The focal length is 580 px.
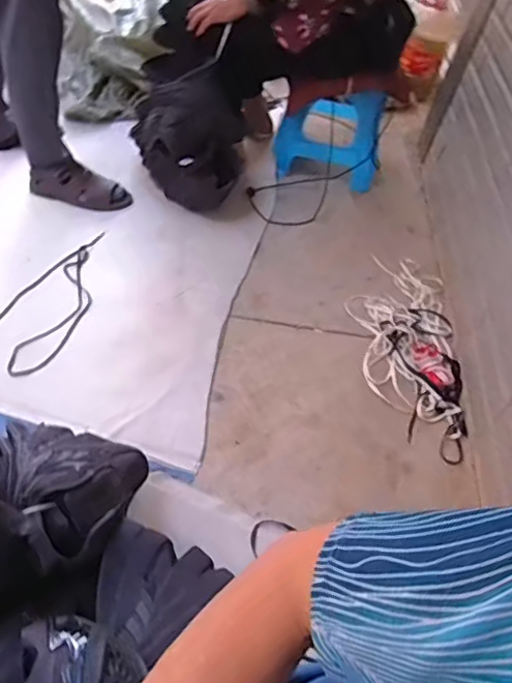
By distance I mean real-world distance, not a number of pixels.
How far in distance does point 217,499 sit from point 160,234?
78.6 centimetres

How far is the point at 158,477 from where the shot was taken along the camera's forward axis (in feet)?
3.313

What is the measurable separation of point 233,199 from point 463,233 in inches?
24.27

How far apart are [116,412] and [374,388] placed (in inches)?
21.43

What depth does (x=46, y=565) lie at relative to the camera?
657 millimetres

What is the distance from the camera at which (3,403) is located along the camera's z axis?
105.4 cm

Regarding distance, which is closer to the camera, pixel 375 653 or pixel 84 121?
pixel 375 653

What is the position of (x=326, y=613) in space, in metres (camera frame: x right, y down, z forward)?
(0.037, 0.142, 0.305)

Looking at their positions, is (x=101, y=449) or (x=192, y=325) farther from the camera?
(x=192, y=325)

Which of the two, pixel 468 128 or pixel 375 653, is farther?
pixel 468 128

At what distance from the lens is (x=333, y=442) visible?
1.130 metres

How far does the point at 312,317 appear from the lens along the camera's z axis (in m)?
1.410

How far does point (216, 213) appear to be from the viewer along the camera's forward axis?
1602mm

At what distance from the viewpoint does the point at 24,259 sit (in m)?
1.334

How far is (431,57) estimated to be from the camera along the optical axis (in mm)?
2415

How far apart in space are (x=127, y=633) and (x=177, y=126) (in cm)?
108.9

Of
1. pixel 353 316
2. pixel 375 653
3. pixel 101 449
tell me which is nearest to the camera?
pixel 375 653

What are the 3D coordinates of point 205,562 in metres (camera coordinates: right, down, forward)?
(-0.073, 0.317, 0.824)

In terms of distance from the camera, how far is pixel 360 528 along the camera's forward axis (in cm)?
32.5

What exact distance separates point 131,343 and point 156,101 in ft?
2.144

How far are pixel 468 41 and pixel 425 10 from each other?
57.3cm

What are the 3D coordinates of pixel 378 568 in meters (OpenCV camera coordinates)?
(0.061, 0.114, 0.294)

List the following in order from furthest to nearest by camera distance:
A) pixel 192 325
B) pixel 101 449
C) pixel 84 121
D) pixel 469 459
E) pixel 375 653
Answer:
pixel 84 121
pixel 192 325
pixel 469 459
pixel 101 449
pixel 375 653
